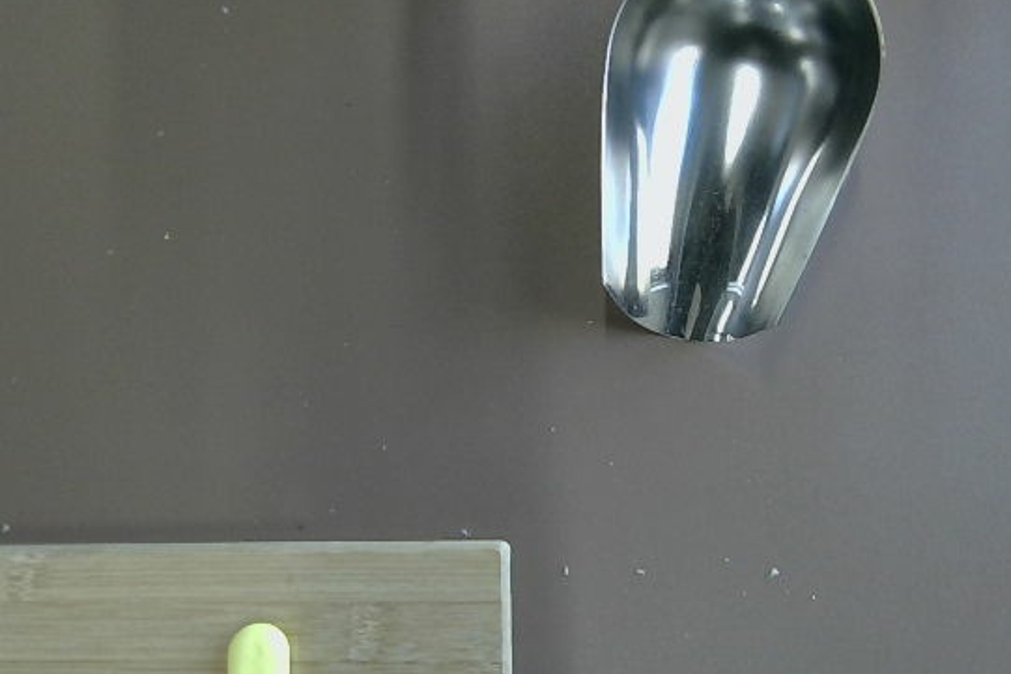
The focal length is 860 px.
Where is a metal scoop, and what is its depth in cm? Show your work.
Position in the image: (744, 49)
Opposite edges: (604, 97), (858, 139)
Apparent size = √((858 - 604)² + (139 - 97)²) = 257 px
Real size ≈ 9.3 cm
Distance from the camera = focal length · real size / apparent size = 860 · 9.3 / 257 = 31.1 cm
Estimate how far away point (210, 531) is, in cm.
34.6
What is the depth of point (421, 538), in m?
0.343
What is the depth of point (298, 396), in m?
0.348
